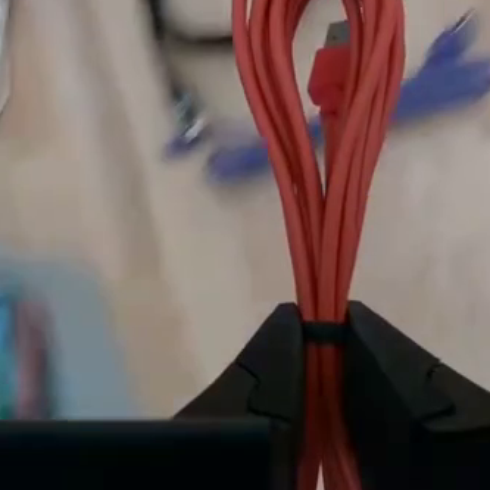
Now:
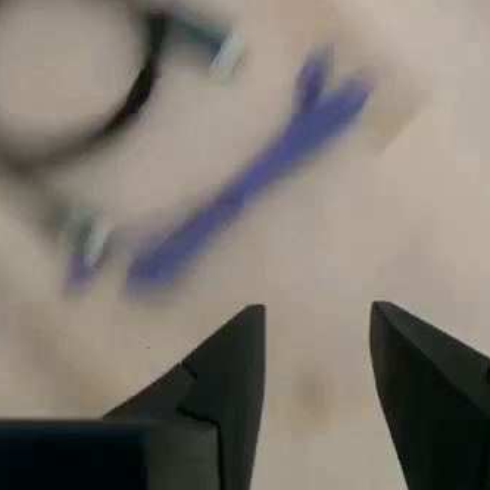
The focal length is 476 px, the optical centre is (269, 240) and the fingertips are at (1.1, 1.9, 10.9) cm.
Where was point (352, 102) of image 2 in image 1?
[479, 79]
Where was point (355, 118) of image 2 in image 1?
[480, 98]
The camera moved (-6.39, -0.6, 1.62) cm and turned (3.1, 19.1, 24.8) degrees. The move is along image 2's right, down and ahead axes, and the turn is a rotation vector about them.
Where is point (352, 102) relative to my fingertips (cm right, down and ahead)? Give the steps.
In image 1: (479, 79)
Lens distortion: small
Without the rotation = (479, 79) rotated by (-3.1, -19.1, -24.8) degrees = (238, 81)
Shift in x = 238 - 352 = -114 px
Pixels from centre = 238 - 269 = -31 px
Depth = (focal length * move right - pixels from centre * move ahead) / shift = (476 * (-6.39) - (-31) * 1.62) / (-114) = (-3041.64 - (-50.22)) / (-114) = -2991.42 / (-114) = 26.2 cm
Right of the camera = (x - centre x) * depth / focal length = (352 - 269) * 26.2 / 476 = 4.6 cm
Down from the camera = (y - centre y) * depth / focal length = (102 - 240) * 26.2 / 476 = -7.6 cm
Offset = (right, down, depth) - fingertips = (4.6, -7.6, 26.2) - (1.1, 1.9, 10.9) = (3.5, -9.5, 15.3) cm
Is that point where the fingertips would close? no
